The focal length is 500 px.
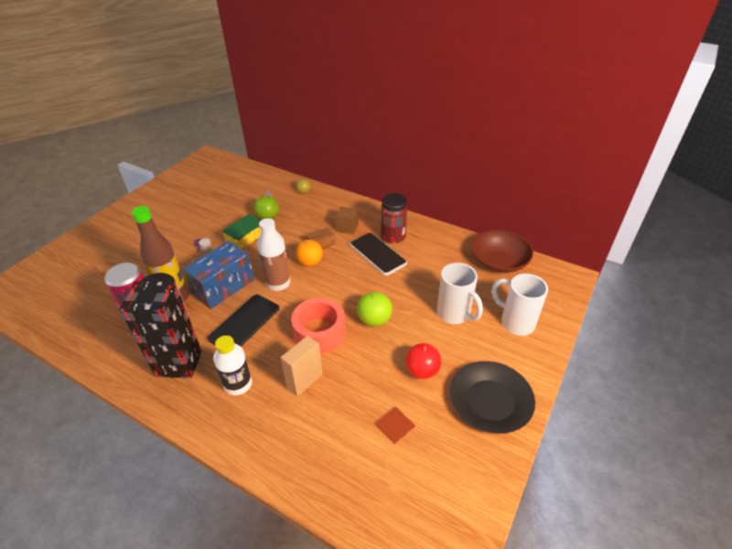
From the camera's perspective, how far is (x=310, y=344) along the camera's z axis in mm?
864

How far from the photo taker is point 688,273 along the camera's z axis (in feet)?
8.11

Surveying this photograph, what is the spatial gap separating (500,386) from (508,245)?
15.62 inches

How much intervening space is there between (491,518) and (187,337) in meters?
0.59

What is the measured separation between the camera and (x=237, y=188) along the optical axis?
4.547 ft

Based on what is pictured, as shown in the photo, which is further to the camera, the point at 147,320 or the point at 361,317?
the point at 361,317

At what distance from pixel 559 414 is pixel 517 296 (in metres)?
1.19

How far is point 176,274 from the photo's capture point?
1021mm

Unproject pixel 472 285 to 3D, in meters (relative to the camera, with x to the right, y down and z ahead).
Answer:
(0.205, 0.022, 0.952)

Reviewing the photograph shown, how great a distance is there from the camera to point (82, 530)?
162.9 cm

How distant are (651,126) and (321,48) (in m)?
0.84

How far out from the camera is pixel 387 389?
0.91 meters

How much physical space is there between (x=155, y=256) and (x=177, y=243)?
0.26 m

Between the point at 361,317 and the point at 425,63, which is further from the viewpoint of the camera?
the point at 425,63

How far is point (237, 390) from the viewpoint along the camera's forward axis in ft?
2.92

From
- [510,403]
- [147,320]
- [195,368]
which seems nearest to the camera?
[147,320]

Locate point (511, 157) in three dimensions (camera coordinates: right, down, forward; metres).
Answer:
(0.367, -0.295, 1.255)

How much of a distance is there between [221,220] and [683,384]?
6.241 ft

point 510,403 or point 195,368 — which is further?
point 195,368

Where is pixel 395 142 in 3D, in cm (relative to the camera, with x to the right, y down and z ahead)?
(8.4, -37.5, 140.6)

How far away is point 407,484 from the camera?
0.78 metres

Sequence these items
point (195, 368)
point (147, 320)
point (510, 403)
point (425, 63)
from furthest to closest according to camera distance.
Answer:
1. point (425, 63)
2. point (195, 368)
3. point (510, 403)
4. point (147, 320)

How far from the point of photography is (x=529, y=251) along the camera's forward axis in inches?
44.64
